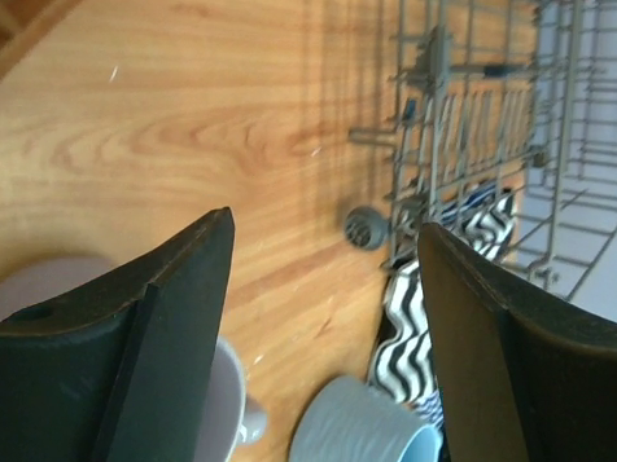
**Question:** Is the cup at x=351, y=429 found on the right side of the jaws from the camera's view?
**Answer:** yes

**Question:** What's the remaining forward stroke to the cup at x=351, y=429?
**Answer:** roughly 1.0 cm

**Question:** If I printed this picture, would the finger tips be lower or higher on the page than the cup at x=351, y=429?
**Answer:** higher

